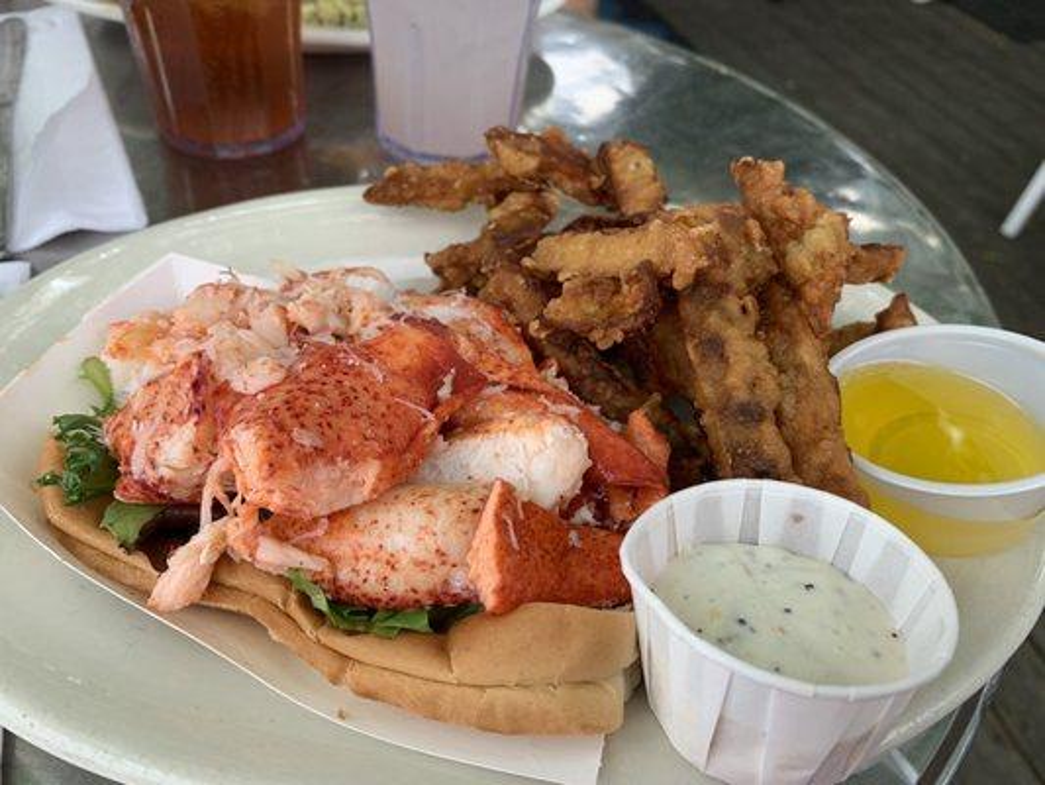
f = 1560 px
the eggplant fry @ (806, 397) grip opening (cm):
1.7
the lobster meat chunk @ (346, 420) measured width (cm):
4.1
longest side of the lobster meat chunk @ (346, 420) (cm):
6.4
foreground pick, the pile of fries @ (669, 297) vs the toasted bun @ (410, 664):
toasted bun
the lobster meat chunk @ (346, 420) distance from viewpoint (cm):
38.9
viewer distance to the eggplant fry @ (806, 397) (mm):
415
